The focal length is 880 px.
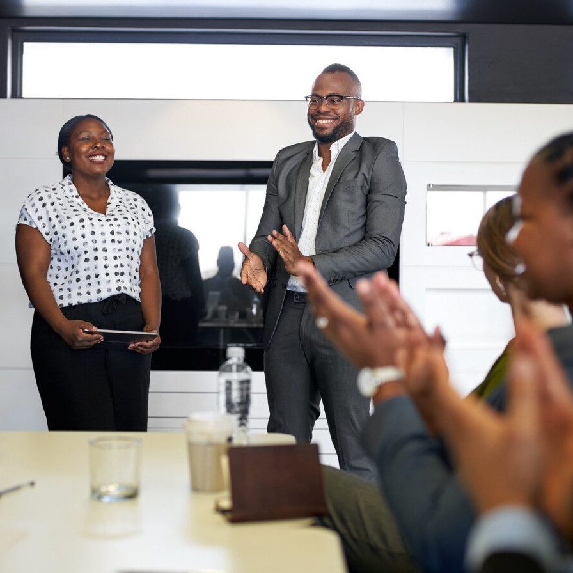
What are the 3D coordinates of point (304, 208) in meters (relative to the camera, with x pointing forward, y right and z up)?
(3.03, 0.06, 0.27)

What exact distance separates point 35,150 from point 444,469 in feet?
12.3

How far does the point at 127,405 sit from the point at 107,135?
0.99 m

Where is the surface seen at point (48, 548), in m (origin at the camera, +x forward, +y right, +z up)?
(1.13, -0.31, -0.34)

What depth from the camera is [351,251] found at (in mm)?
2858

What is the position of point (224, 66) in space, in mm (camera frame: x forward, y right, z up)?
(5108, -362, 1279)

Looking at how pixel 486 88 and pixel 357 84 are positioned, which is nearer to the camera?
pixel 357 84

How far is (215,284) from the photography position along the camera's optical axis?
4.41m

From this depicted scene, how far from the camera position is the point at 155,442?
1.80m

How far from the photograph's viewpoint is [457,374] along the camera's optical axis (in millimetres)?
4323

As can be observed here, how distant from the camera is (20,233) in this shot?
9.72 ft

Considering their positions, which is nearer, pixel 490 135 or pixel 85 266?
pixel 85 266

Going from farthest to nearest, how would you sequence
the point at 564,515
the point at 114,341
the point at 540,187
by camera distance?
the point at 114,341, the point at 540,187, the point at 564,515

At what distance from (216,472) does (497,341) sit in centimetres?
314

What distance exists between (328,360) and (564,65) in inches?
121

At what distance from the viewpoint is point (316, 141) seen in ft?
10.3

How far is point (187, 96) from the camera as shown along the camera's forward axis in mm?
5097

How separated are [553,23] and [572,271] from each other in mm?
4475

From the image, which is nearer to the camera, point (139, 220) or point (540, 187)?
point (540, 187)

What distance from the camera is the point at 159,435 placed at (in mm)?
1876

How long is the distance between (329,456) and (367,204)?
178 centimetres

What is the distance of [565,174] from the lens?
1011mm

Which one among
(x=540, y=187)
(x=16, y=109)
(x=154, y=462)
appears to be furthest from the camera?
(x=16, y=109)
